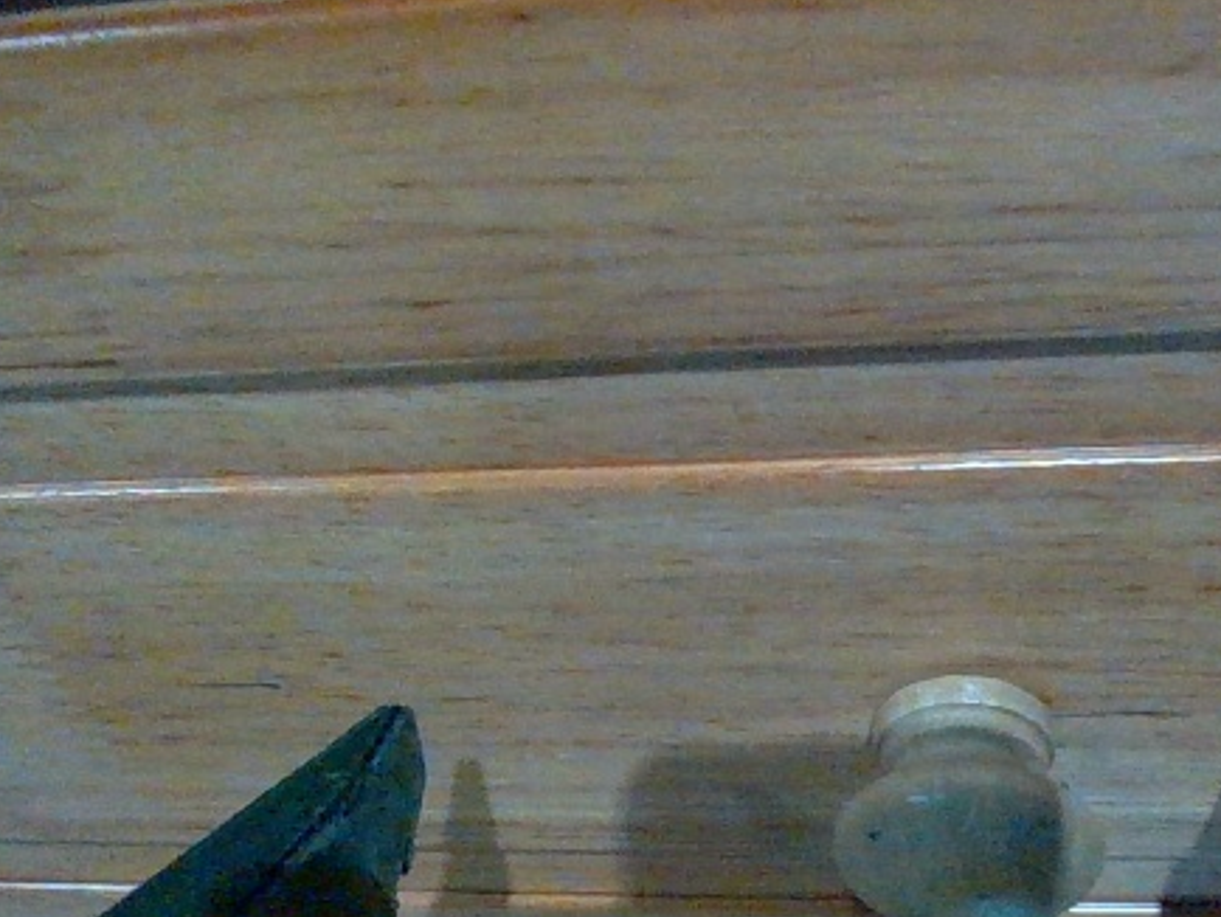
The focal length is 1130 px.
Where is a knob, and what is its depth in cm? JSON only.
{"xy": [966, 822], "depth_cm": 10.7}
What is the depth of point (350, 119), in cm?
8.0
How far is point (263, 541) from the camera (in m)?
0.109
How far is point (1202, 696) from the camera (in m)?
0.112
